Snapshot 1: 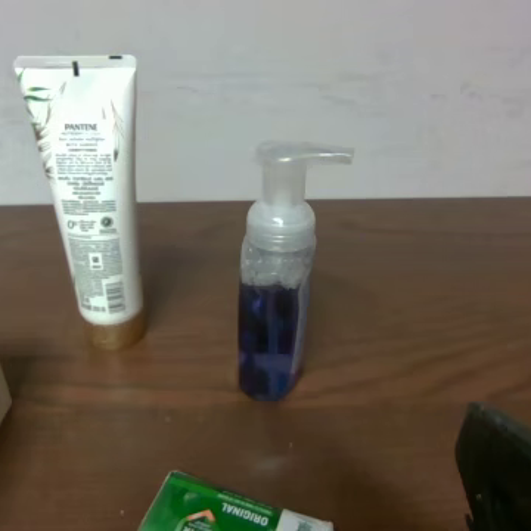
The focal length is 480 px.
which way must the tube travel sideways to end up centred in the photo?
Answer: Right.
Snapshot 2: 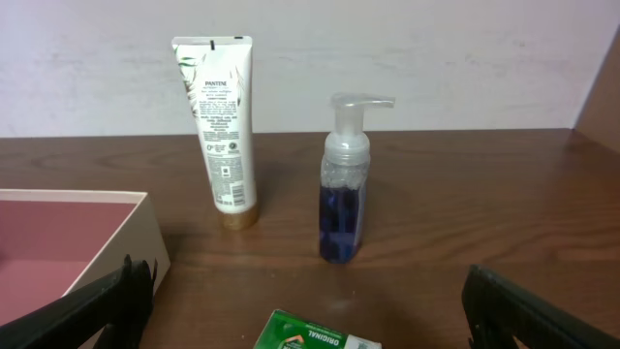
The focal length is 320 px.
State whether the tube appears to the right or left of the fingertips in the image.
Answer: Left.
